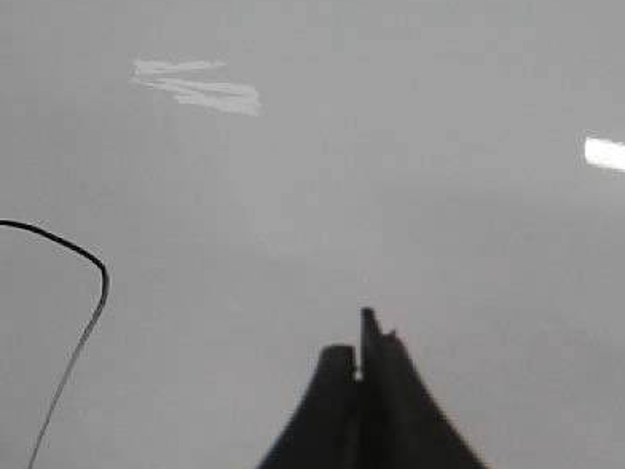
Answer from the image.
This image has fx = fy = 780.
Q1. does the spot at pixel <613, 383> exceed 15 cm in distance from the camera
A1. yes

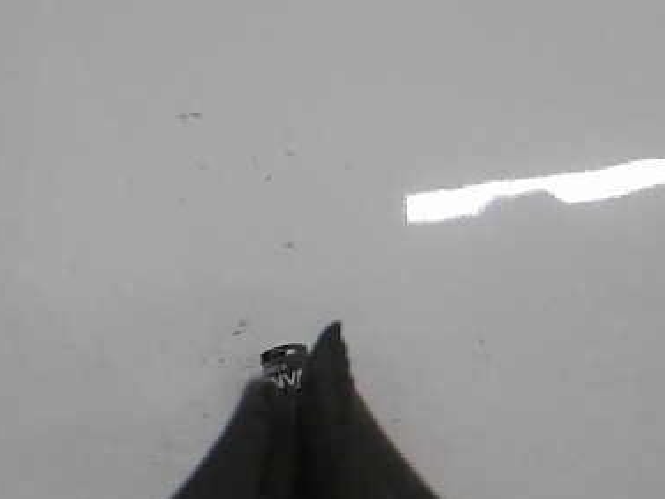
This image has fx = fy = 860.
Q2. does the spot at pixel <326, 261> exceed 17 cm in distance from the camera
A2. yes

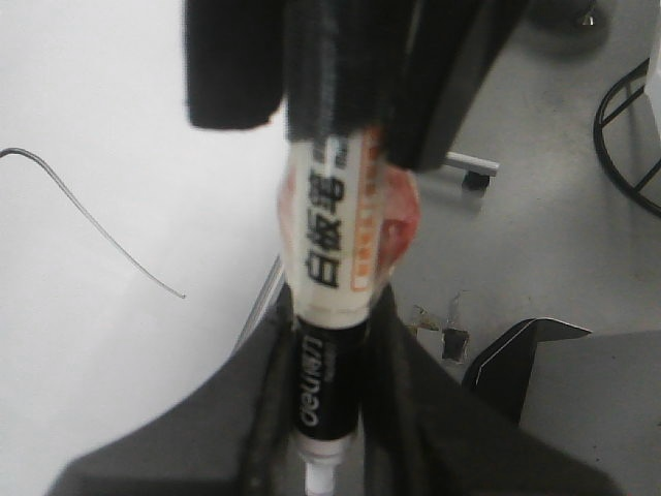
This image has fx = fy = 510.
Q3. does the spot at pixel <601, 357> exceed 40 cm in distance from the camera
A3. yes

